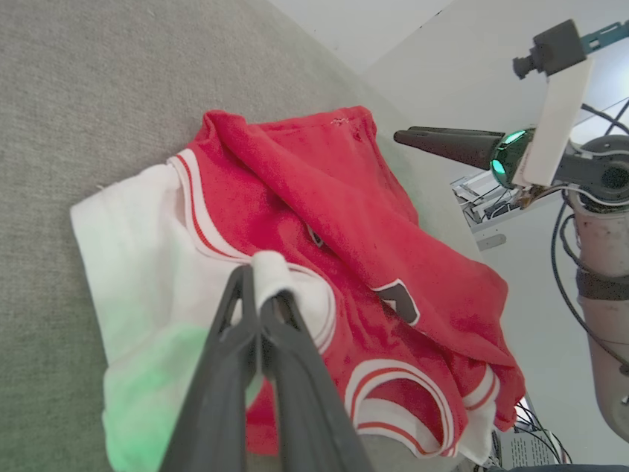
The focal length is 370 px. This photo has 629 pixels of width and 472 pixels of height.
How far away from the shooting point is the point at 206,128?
0.630 feet

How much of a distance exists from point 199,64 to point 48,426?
199mm

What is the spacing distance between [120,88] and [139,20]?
0.194ft

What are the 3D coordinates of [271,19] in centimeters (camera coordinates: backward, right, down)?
(-32.0, -3.8, -19.6)

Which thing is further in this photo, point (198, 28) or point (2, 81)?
point (198, 28)

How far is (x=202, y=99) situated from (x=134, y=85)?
0.042 m

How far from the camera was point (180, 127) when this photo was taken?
0.184 meters

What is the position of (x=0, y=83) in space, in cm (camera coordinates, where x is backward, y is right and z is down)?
(-12.3, -12.2, -6.0)

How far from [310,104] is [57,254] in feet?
0.753

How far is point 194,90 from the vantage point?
0.662 feet

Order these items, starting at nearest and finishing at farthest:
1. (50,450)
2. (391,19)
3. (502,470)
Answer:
(50,450)
(391,19)
(502,470)

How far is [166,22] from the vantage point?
0.207m

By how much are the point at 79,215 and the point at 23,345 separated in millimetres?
49

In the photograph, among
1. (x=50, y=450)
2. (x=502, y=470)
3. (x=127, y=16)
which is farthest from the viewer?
(x=502, y=470)

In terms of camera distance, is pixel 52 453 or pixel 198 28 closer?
pixel 52 453

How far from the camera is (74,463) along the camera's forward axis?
11.3 centimetres

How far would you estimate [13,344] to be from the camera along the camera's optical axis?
10.6 cm

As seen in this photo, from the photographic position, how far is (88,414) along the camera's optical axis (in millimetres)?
119

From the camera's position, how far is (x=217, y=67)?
0.742ft

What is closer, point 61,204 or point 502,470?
point 61,204

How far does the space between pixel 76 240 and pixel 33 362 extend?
4.4 cm

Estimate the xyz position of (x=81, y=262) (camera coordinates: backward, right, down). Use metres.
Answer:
(-0.127, -0.087, 0.010)

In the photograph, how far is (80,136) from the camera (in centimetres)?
14.0
